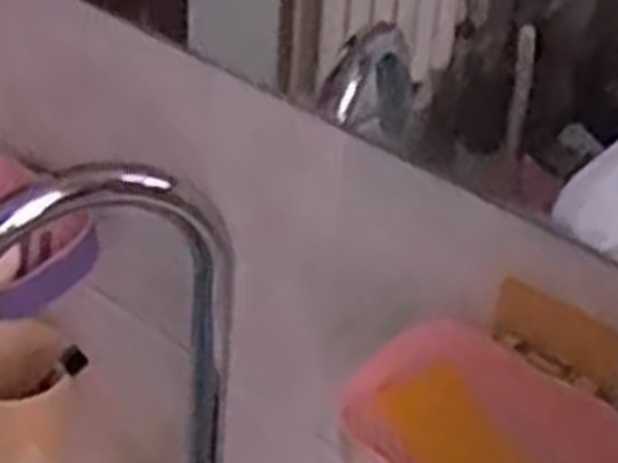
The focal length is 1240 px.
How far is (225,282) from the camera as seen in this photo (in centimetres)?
71.1

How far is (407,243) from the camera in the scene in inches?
25.82

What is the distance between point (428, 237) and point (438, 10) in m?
1.713

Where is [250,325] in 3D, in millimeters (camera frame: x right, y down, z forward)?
(-37, 59, 771)

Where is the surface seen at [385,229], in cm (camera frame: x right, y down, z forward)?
(4.1, -0.1, 65.9)

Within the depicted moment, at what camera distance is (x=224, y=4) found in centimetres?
198.6

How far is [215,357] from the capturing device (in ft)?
2.430

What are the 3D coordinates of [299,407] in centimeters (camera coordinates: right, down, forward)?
(-0.6, 10.9, 76.5)

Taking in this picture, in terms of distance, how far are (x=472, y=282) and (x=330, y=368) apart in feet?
0.441

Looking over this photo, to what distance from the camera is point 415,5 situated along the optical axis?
2237 millimetres

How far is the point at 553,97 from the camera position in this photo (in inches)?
102.09

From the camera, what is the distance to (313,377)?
753mm

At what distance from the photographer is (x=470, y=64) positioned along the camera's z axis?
7.980ft

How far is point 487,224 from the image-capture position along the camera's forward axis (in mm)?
626
